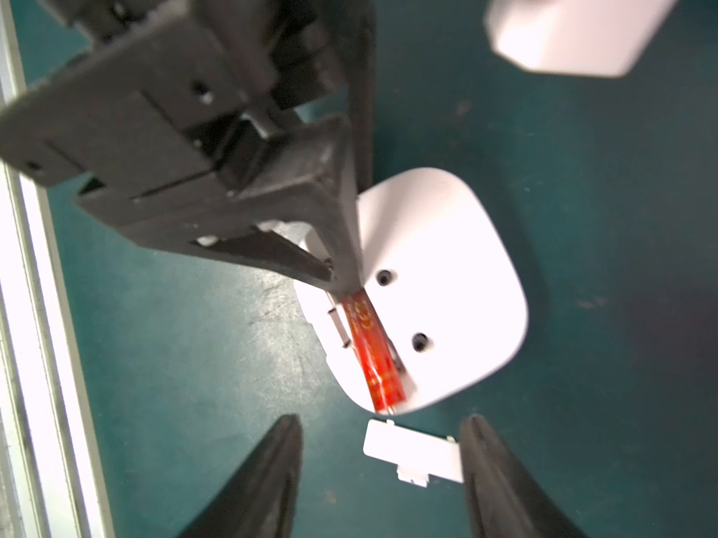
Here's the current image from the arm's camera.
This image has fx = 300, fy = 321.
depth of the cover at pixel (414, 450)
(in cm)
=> 17.3 centimeters
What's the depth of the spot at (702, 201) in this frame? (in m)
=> 0.151 meters
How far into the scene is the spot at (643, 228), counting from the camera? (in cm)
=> 15.5 centimeters
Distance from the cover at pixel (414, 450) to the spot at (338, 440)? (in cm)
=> 4.5 centimeters
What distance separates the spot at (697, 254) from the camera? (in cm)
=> 15.2 centimeters
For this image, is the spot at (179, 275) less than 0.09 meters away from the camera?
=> no
